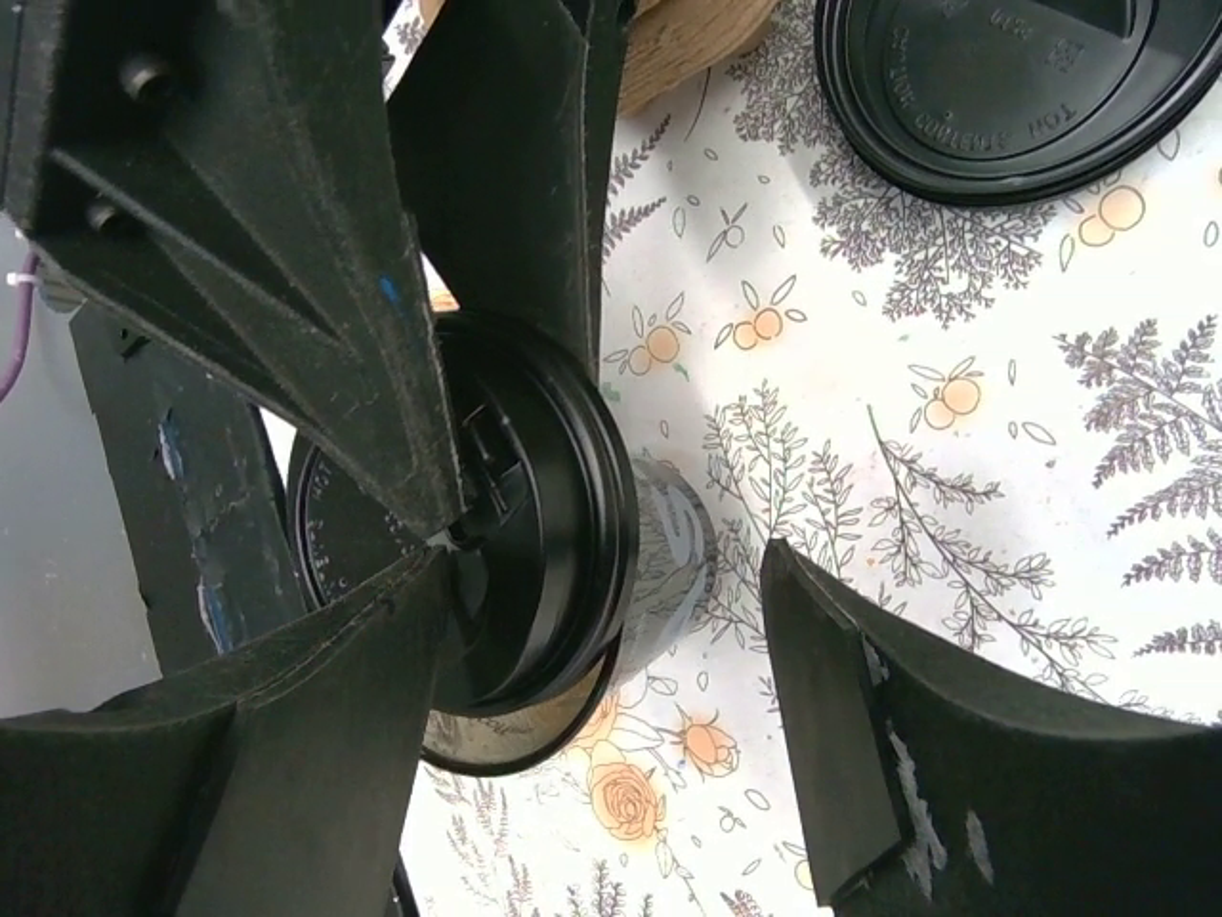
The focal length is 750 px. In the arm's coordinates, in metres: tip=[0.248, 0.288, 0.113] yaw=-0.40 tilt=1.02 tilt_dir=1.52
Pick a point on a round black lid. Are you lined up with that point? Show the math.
Round black lid: at (974, 100)
Where the gripper would land if lowered straight down: (604, 563)
Offset right in the image ≈ 0.065 m
Offset up in the image ≈ 0.113 m
Image right, in the arm's axes = (cos(yaw), sin(yaw)) = (cos(-0.40), sin(-0.40)) = (0.921, -0.389)
Image up, in the arm's axes = (-sin(yaw), cos(yaw)) = (0.389, 0.921)
Move = offset right × image right + offset up × image up = 0.065 × (0.921, -0.389) + 0.113 × (0.389, 0.921) = (0.104, 0.079) m
Target = tip + move = (0.248, 0.288) + (0.104, 0.079) = (0.352, 0.367) m
Distance to move = √(0.104² + 0.079²) = 0.131 m
Lined up (within 0.02 m)? 0.131 ≥ 0.02, so no
